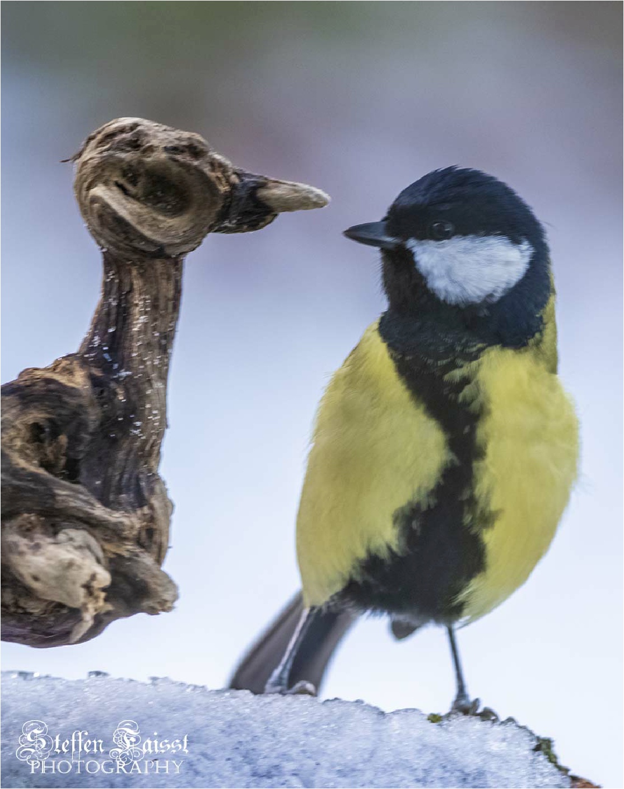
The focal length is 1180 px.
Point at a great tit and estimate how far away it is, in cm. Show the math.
Position in the image: (432, 435)
Opposite edges: (310, 691), (507, 186)
Size in the image = √((507 − 310)² + (691 − 186)²) = 542 px
Actual size ≈ 9.2 cm
Depth = focal length × actual size ÷ size in the image = 1180 × 9.2 ÷ 542 = 20.0 cm
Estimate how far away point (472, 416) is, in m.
0.197
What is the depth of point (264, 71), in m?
0.217
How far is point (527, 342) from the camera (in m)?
0.200
